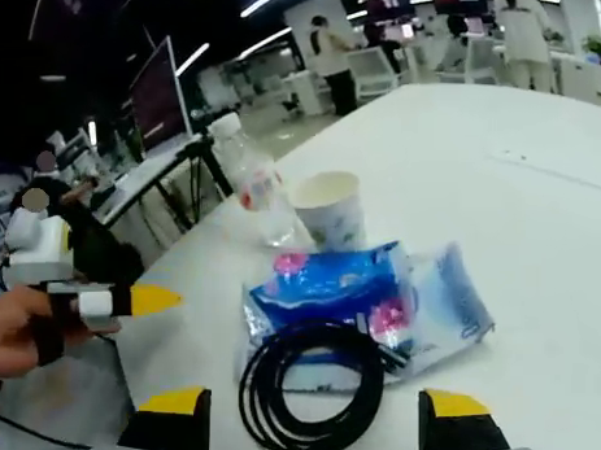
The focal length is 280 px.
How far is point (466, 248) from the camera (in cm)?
24.8
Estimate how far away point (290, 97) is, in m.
3.707
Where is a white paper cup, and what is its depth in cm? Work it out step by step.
Location: (325, 201)
Edge pixels: (298, 216), (361, 208)
Span in the image = sqrt((361 - 298)**2 + (216 - 208)**2) = 64 px
Physical span ~ 6.0 cm
Depth = focal length * physical span / span in the image = 280 * 6.0 / 64 = 26.2 cm
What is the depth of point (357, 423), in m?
0.153
